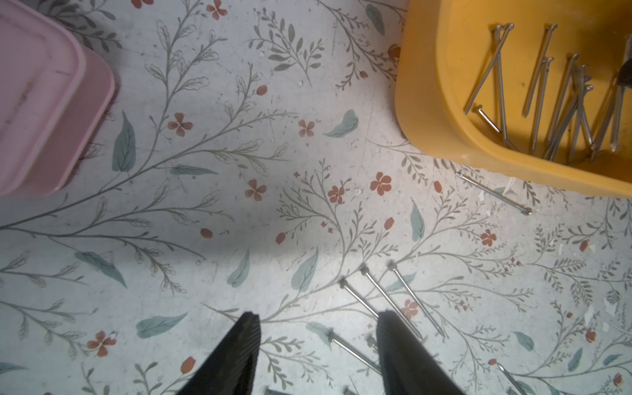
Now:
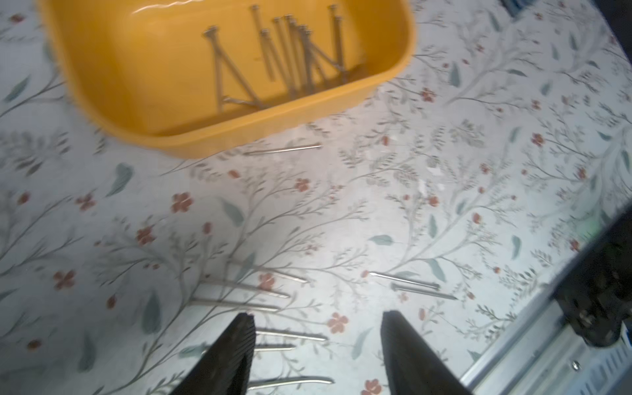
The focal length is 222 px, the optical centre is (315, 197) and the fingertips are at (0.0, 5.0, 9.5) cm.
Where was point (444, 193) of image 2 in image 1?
[605, 335]
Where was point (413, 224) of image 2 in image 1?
[560, 346]
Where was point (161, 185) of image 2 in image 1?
[374, 155]
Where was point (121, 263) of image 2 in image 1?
[305, 207]
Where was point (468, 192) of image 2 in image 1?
[626, 349]
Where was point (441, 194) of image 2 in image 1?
[601, 334]
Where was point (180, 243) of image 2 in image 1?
[360, 222]
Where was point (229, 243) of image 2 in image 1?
[399, 251]
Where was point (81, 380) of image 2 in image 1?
[225, 291]
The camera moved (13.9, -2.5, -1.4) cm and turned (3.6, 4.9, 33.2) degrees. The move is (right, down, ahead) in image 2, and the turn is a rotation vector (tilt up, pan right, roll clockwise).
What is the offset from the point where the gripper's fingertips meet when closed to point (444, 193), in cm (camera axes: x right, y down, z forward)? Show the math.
In image 1: (605, 335)
Lens distortion: small
Corrected for the turn = (605, 335) rotated by (-3.6, -4.9, -33.2) degrees = (591, 175)
Disparity in x = 591 − 444 = 147 px
Pixels from centre = 591 − 315 = 276 px
Depth = (focal length × move right − pixels from centre × move ahead) / disparity = (222 × 13.9 − 276 × (-1.4)) / 147 = (3085.8 − (-386.4)) / 147 = 3472.2 / 147 = 23.6 cm
Right of the camera = (x − centre x) × depth / focal length = (444 − 315) × 23.6 / 222 = 13.7 cm
Down from the camera = (y − centre y) × depth / focal length = (193 − 197) × 23.6 / 222 = -0.4 cm
From the fingertips = (right, down, depth) − fingertips = (13.7, -0.4, 23.6) − (0.0, 5.0, 9.5) = (13.7, -5.4, 14.1) cm
Between the fingers? no
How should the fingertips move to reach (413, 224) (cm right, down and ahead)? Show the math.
In image 1: (560, 346)
Lens distortion: small
Corrected for the turn = (560, 346) rotated by (-3.6, -4.9, -33.2) degrees = (567, 206)
Disparity in x = 567 − 413 = 154 px
Pixels from centre = 567 − 315 = 252 px
Depth = (focal length × move right − pixels from centre × move ahead) / disparity = (222 × 13.9 − 252 × (-1.4)) / 154 = (3085.8 − (-352.8)) / 154 = 3438.6 / 154 = 22.3 cm
Right of the camera = (x − centre x) × depth / focal length = (413 − 315) × 22.3 / 222 = 9.8 cm
Down from the camera = (y − centre y) × depth / focal length = (224 − 197) × 22.3 / 222 = 2.7 cm
From the fingertips = (right, down, depth) − fingertips = (9.8, 2.7, 22.3) − (0.0, 5.0, 9.5) = (9.8, -2.3, 12.8) cm
Between the fingers? no
